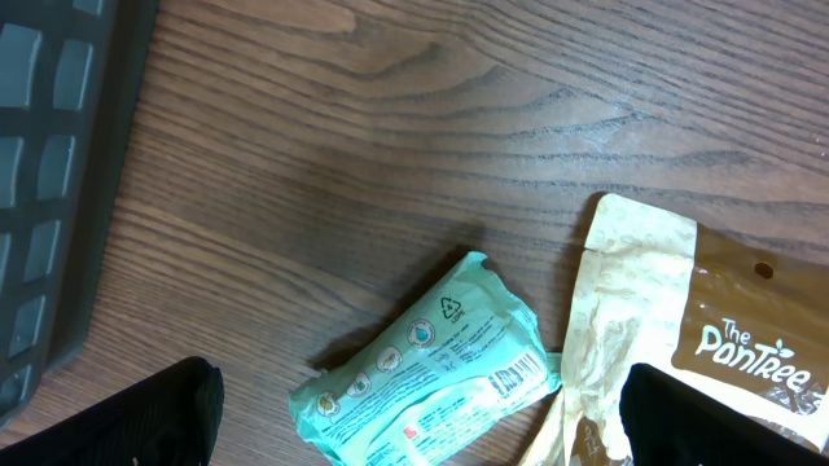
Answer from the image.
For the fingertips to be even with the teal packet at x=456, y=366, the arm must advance 3.0 in.
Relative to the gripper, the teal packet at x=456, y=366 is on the right.
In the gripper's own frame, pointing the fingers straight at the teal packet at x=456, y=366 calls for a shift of 0.8 in right and 2.6 in down.
